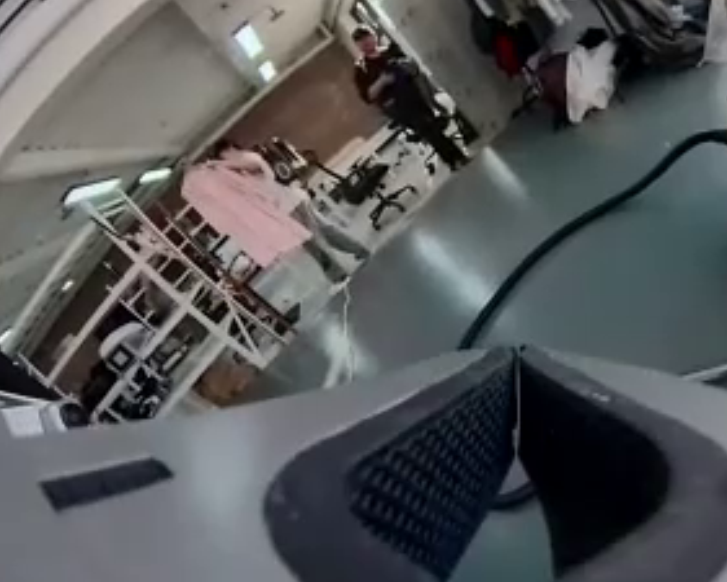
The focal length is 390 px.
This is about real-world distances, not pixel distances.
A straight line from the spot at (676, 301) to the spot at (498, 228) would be 3.6 feet long.
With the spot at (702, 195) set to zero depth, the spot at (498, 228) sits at 3.2 feet.
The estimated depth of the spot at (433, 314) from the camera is 6.1 feet.
